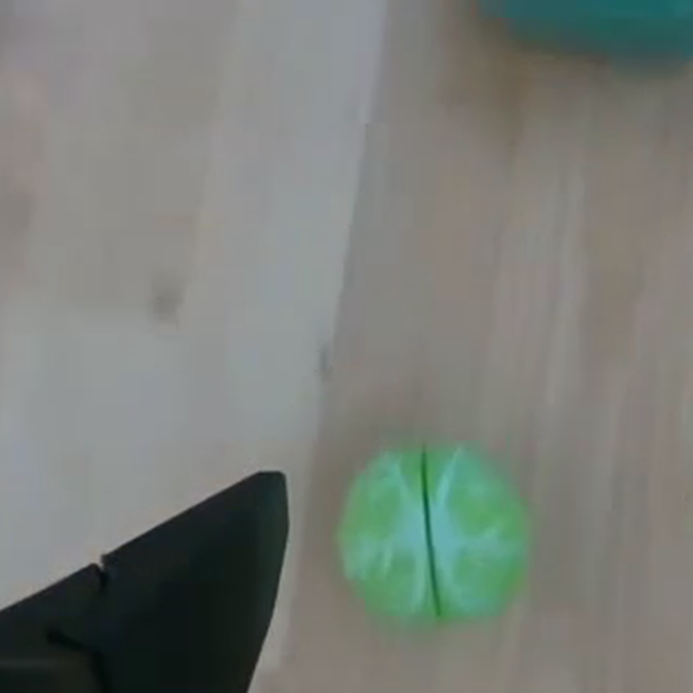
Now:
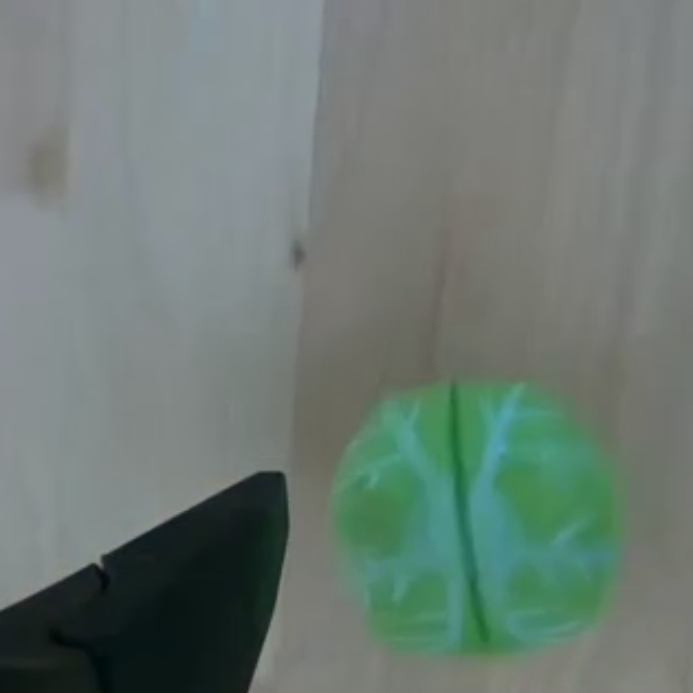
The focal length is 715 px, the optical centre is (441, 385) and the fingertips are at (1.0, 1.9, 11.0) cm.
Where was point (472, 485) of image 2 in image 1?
[433, 502]
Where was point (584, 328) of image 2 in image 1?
[508, 424]
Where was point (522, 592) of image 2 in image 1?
[463, 573]
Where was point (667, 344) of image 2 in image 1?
[563, 435]
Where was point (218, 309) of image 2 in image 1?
[268, 401]
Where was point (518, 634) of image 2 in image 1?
[460, 603]
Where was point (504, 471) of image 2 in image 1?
[452, 494]
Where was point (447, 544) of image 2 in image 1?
[417, 537]
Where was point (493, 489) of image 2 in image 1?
[446, 504]
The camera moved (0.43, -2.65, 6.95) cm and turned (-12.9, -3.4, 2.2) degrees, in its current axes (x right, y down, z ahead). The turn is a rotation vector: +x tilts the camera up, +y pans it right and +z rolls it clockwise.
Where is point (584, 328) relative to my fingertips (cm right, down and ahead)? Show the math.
Match in image 1: (508, 424)
Lens distortion: small
Without the rotation = (508, 424) rotated by (12.9, 3.4, -2.2) degrees = (551, 258)
Disparity in y = 258 - 328 = -70 px
Pixels from centre = 258 - 385 = -127 px
Depth = (focal length × move down - pixels from centre × move ahead) / disparity = (715 × (-2.65) - (-127) × 6.95) / (-70) = (-1894.75 - (-882.65)) / (-70) = -1012.1 / (-70) = 14.5 cm
Right of the camera = (x - centre x) × depth / focal length = (584 - 441) × 14.5 / 715 = 2.9 cm
Down from the camera = (y - centre y) × depth / focal length = (328 - 385) × 14.5 / 715 = -1.2 cm
Offset = (right, down, depth) - fingertips = (2.9, -1.2, 14.5) - (1.0, 1.9, 11.0) = (1.9, -3.1, 3.5) cm
If I closed now, would that point be between the fingertips? no
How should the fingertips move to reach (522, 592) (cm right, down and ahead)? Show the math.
Match in image 1: (463, 573)
Lens distortion: small
Without the rotation = (463, 573) rotated by (12.9, 3.4, -2.2) degrees = (508, 406)
Disparity in y = 406 - 592 = -186 px
Pixels from centre = 406 - 385 = 21 px
Depth = (focal length × move down - pixels from centre × move ahead) / disparity = (715 × (-2.65) - 21 × 6.95) / (-186) = (-1894.75 - 145.95) / (-186) = -2040.7 / (-186) = 11.0 cm
Right of the camera = (x - centre x) × depth / focal length = (522 - 441) × 11.0 / 715 = 1.2 cm
Down from the camera = (y - centre y) × depth / focal length = (592 - 385) × 11.0 / 715 = 3.2 cm
Offset = (right, down, depth) - fingertips = (1.2, 3.2, 11.0) - (1.0, 1.9, 11.0) = (0.2, 1.3, 0.0) cm
If I closed now, would that point be between the fingertips? maybe
